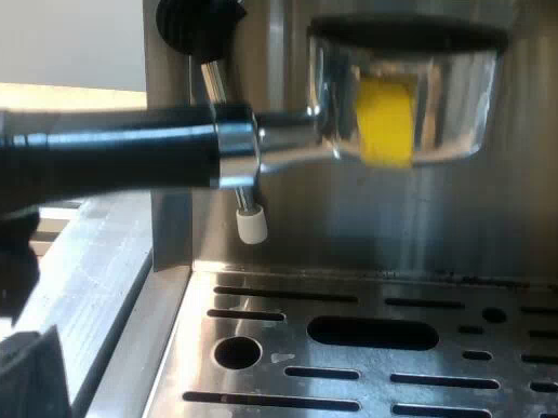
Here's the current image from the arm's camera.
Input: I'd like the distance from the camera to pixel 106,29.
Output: 61.6 cm
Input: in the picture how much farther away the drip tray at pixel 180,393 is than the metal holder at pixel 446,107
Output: 6.2 cm
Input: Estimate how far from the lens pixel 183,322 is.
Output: 29.0 cm
